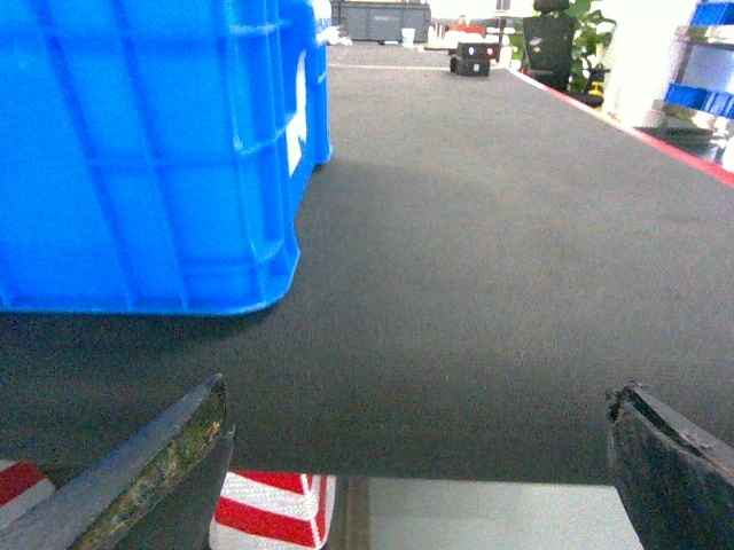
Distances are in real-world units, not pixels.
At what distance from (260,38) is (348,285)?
0.472 ft

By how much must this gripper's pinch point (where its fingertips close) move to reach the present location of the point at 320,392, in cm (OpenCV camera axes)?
(-3.5, 2.9, 11.9)

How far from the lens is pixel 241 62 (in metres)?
0.192

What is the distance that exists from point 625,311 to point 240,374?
220mm

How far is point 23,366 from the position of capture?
0.736 ft

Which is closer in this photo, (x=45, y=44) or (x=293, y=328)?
(x=45, y=44)

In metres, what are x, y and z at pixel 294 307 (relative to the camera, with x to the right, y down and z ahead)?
(-0.047, 0.013, 0.266)

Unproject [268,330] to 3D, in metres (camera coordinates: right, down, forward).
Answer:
(-0.058, 0.025, 0.249)

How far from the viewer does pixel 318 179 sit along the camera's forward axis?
0.468 metres

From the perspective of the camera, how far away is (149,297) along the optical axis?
24.0cm

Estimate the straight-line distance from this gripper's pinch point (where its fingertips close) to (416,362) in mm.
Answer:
135

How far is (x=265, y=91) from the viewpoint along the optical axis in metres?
0.206

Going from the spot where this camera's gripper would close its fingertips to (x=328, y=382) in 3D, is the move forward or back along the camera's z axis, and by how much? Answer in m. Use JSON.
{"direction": "forward", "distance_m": 0.123}

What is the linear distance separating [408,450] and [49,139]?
0.675 feet

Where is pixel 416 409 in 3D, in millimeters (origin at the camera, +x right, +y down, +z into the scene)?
(19, 59, 217)

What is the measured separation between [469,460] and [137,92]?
0.691 ft

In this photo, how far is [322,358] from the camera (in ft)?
0.768

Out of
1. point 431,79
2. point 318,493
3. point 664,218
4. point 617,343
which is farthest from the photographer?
point 431,79

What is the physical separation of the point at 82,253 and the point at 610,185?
0.474 meters

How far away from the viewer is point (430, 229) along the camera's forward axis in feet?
1.191

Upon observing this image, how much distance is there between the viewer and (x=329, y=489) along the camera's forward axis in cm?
85.3

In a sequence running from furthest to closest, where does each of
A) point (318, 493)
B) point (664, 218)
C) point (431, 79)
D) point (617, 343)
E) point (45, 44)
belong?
1. point (431, 79)
2. point (318, 493)
3. point (664, 218)
4. point (617, 343)
5. point (45, 44)

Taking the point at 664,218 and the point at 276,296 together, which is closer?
the point at 276,296

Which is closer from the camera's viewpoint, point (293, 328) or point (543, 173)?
point (293, 328)

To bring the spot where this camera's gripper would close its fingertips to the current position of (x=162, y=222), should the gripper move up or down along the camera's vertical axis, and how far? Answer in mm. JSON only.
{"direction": "up", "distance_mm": 52}

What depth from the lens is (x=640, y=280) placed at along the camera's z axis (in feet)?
0.991
